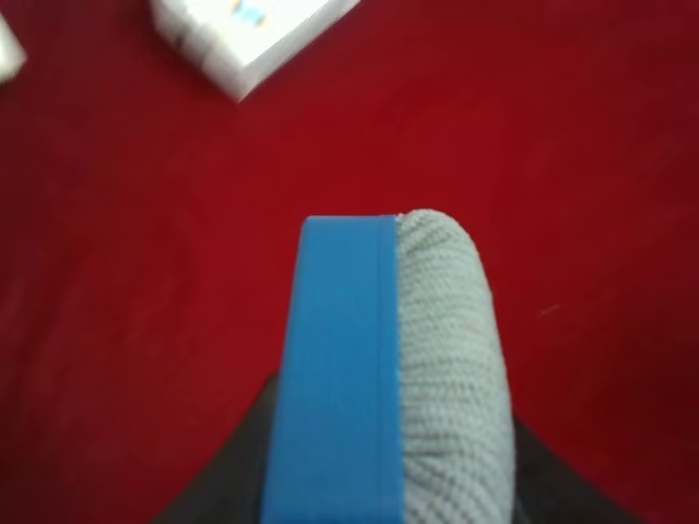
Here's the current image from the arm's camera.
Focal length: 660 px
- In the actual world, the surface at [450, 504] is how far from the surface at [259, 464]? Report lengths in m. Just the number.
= 0.025
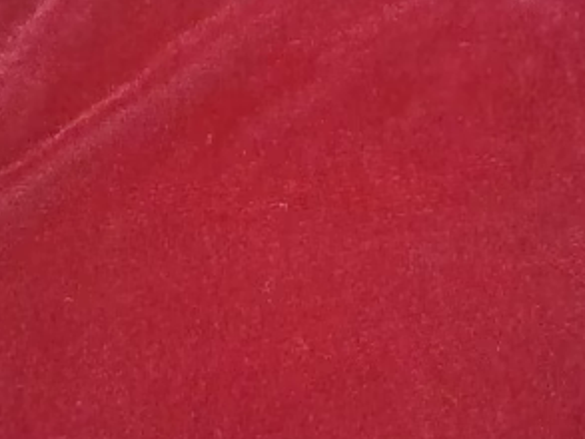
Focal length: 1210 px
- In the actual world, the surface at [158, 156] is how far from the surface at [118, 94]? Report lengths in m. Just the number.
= 0.035
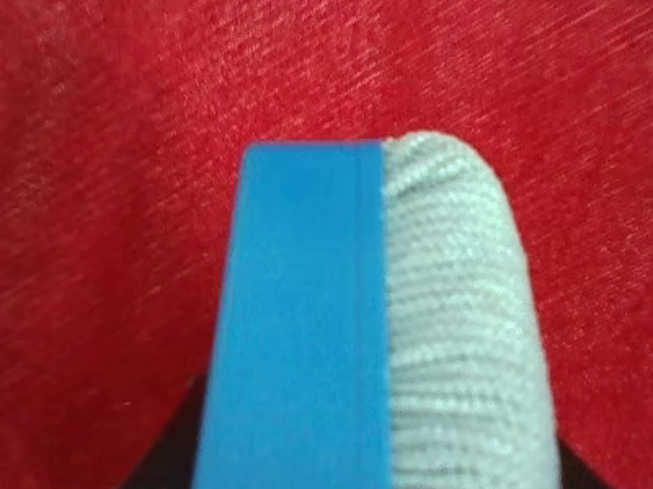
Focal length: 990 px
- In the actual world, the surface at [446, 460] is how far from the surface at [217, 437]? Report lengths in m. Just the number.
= 0.019
